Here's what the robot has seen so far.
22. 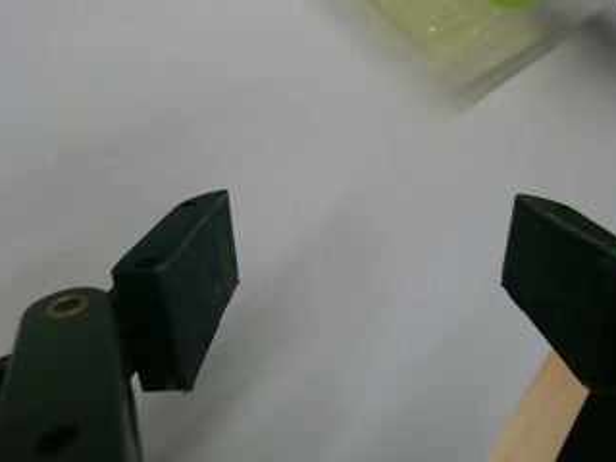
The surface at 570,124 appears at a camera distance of 25 centimetres.
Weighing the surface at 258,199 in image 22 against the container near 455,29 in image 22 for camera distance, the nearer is the surface at 258,199 in image 22.
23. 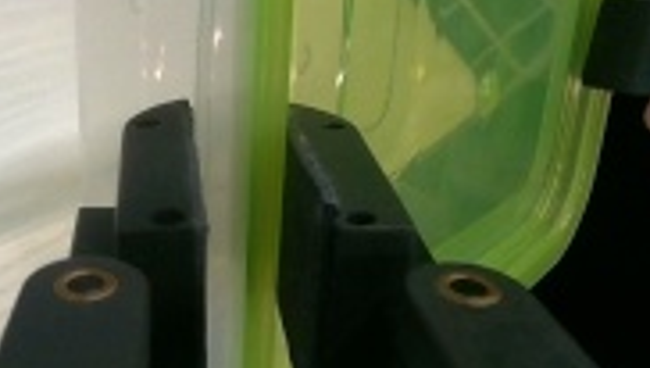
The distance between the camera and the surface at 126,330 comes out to 7 centimetres.
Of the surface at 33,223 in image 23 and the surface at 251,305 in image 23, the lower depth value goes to the surface at 251,305 in image 23.
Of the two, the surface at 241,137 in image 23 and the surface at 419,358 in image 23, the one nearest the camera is the surface at 419,358 in image 23.
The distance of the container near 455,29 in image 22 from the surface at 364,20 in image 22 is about 7 centimetres.
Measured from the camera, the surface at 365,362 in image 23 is 9 centimetres away.
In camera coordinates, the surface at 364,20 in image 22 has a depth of 24 centimetres.
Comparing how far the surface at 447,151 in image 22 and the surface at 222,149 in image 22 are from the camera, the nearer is the surface at 222,149 in image 22.
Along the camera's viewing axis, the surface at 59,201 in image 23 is 40 centimetres out.
